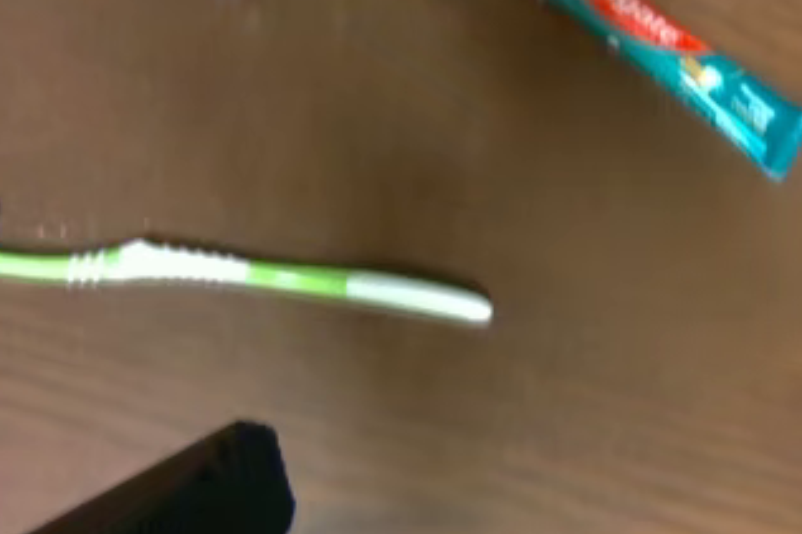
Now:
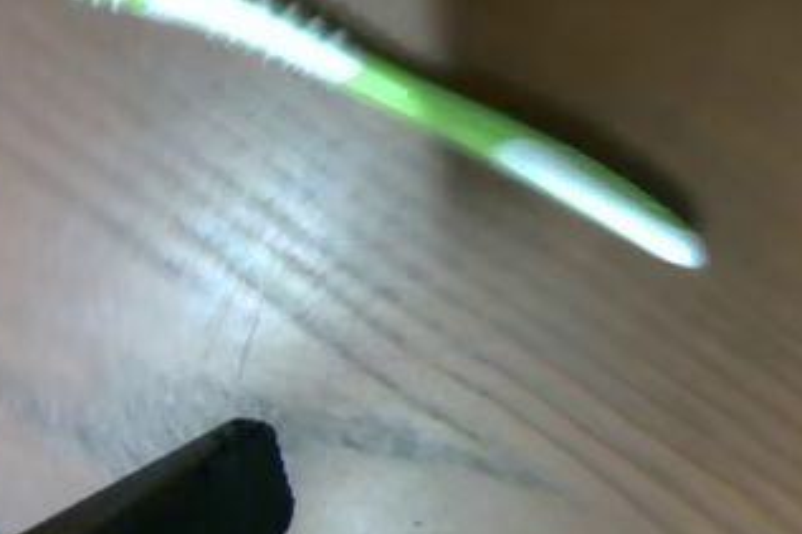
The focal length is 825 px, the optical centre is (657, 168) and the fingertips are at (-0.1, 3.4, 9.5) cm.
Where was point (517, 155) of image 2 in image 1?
[358, 283]
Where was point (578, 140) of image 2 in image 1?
[398, 269]
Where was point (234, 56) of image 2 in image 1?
[171, 293]
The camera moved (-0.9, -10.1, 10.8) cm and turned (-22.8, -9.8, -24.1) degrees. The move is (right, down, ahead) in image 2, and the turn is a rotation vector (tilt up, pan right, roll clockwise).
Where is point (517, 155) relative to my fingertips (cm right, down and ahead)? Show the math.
In image 1: (358, 283)
Lens distortion: small
Corrected for the turn = (358, 283) rotated by (22.8, 9.8, 24.1) degrees = (545, -145)
Shift in y = -145 - 155 = -300 px
Pixels from centre = -145 - 168 = -313 px
Depth = (focal length * move down - pixels from centre * move ahead) / shift = (825 * (-10.1) - (-313) * 10.8) / (-300) = (-8332.5 - (-3380.4)) / (-300) = -4952.1 / (-300) = 16.5 cm
Right of the camera = (x - centre x) * depth / focal length = (517 - 657) * 16.5 / 825 = -2.8 cm
Down from the camera = (y - centre y) * depth / focal length = (155 - 168) * 16.5 / 825 = -0.3 cm
Offset = (right, down, depth) - fingertips = (-2.8, -0.3, 16.5) - (-0.1, 3.4, 9.5) = (-2.7, -3.7, 7.0) cm
Between the fingers? no
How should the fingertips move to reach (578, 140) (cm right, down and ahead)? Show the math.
In image 1: (398, 269)
Lens distortion: small
Corrected for the turn = (398, 269) rotated by (22.8, 9.8, 24.1) degrees = (586, -143)
Shift in y = -143 - 140 = -283 px
Pixels from centre = -143 - 168 = -311 px
Depth = (focal length * move down - pixels from centre * move ahead) / shift = (825 * (-10.1) - (-311) * 10.8) / (-283) = (-8332.5 - (-3358.8)) / (-283) = -4973.7 / (-283) = 17.6 cm
Right of the camera = (x - centre x) * depth / focal length = (578 - 657) * 17.6 / 825 = -1.7 cm
Down from the camera = (y - centre y) * depth / focal length = (140 - 168) * 17.6 / 825 = -0.6 cm
Offset = (right, down, depth) - fingertips = (-1.7, -0.6, 17.6) - (-0.1, 3.4, 9.5) = (-1.6, -4.0, 8.1) cm
Between the fingers? no
